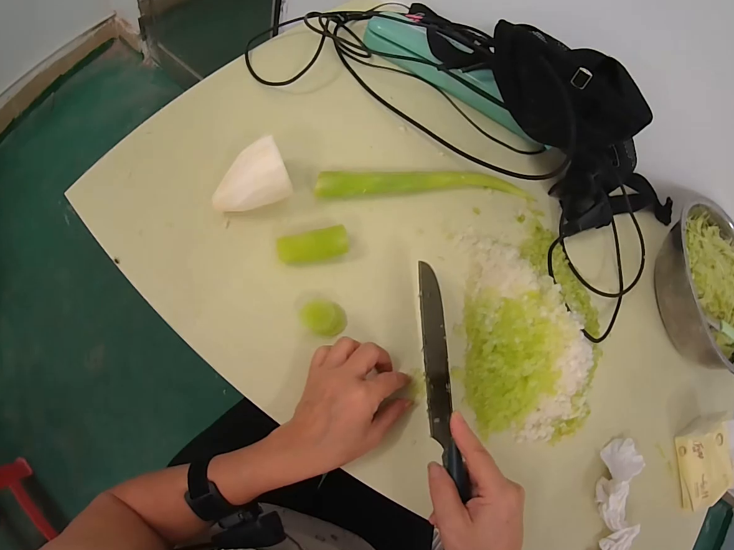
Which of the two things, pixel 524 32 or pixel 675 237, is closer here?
pixel 524 32

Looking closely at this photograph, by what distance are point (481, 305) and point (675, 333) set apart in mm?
310

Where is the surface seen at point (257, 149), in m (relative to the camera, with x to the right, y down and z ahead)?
(-0.104, -0.116, 0.337)

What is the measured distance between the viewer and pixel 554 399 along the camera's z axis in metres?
0.34

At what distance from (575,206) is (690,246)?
8.73 inches

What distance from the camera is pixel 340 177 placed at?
38.3 cm

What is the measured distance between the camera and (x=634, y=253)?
456 mm

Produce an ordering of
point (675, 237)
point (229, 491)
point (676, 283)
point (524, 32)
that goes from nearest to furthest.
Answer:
point (229, 491) → point (524, 32) → point (676, 283) → point (675, 237)

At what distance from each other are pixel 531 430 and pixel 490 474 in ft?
0.47

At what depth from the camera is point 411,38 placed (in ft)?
1.53

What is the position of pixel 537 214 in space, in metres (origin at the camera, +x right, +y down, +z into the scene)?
(0.218, -0.076, 0.453)

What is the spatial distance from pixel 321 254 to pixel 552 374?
25.4 cm

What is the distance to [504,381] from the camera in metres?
0.34

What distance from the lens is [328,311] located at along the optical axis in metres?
0.34

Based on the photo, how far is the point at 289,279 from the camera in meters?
0.36

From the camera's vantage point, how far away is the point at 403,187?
15.97 inches

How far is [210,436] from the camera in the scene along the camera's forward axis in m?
0.50

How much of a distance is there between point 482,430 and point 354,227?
24.5 cm

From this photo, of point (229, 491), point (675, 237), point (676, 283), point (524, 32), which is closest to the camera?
point (229, 491)

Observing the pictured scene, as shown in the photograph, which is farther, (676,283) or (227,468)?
(676,283)

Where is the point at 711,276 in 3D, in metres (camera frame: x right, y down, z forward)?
(0.503, 0.015, 0.393)

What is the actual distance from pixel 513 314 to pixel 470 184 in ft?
0.56

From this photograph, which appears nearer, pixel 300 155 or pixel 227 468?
pixel 227 468
